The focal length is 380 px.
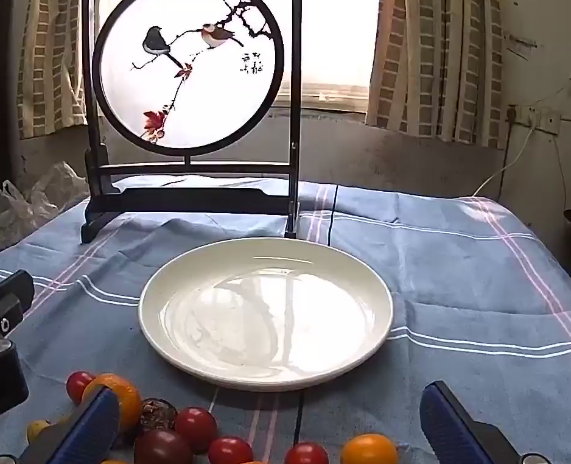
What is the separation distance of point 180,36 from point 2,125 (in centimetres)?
133.9

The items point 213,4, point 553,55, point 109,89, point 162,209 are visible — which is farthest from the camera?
point 553,55

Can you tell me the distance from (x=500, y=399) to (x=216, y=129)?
51.3 cm

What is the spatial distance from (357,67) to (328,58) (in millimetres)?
99

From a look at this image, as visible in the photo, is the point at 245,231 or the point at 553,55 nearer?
the point at 245,231

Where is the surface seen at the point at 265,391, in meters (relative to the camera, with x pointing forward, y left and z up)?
(0.262, 0.014, -0.118)

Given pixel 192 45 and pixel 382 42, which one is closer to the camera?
pixel 192 45

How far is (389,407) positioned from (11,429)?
0.319m

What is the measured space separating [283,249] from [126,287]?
0.669ft

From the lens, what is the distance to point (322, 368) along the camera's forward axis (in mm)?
309

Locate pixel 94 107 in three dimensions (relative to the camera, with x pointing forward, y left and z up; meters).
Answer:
(0.549, 0.315, 0.219)

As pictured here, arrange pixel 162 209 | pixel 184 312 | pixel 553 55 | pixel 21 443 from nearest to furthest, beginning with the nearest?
pixel 21 443 < pixel 184 312 < pixel 162 209 < pixel 553 55

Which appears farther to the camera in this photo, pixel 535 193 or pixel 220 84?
pixel 535 193

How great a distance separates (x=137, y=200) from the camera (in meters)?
0.604

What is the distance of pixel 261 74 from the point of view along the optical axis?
0.528 m

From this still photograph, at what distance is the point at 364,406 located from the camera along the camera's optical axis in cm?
27.2

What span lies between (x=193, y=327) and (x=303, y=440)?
0.164 meters

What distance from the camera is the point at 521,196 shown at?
1129mm

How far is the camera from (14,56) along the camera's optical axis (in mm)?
1214

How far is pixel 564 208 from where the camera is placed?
1102 millimetres

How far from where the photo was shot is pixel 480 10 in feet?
2.796

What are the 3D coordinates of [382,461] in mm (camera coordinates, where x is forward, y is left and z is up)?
(197, -63, -141)

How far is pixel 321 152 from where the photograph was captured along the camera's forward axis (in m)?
1.242
